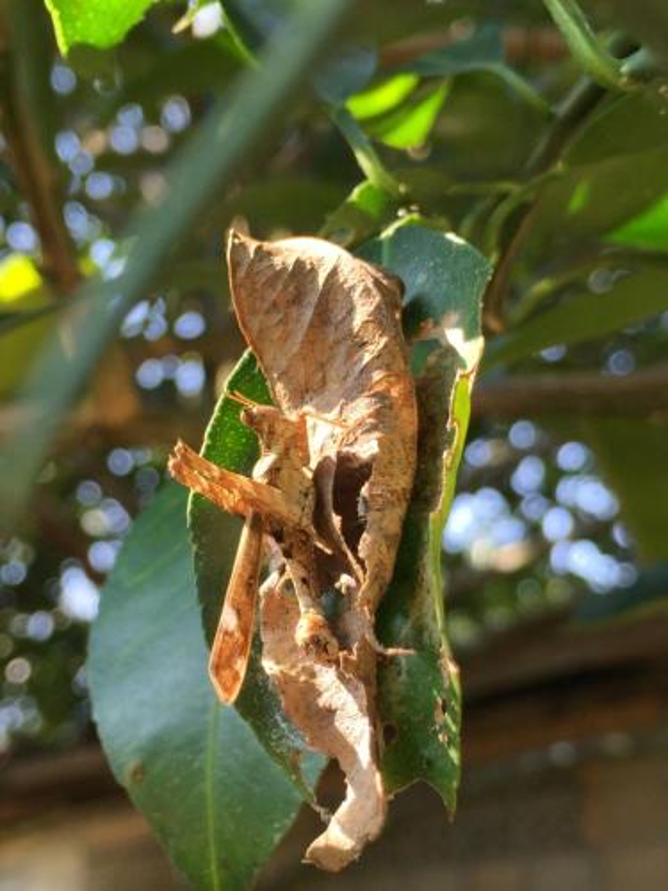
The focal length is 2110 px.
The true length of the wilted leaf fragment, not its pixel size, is 7.1 cm.
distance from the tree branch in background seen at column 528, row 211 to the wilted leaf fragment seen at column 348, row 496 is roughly 8.2 cm
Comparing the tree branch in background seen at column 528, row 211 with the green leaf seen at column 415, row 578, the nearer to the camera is the green leaf.
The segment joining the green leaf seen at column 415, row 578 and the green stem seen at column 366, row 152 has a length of 7.9 cm.
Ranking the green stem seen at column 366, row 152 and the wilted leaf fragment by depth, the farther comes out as the green stem.
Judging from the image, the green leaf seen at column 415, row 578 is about 6.4 cm long.
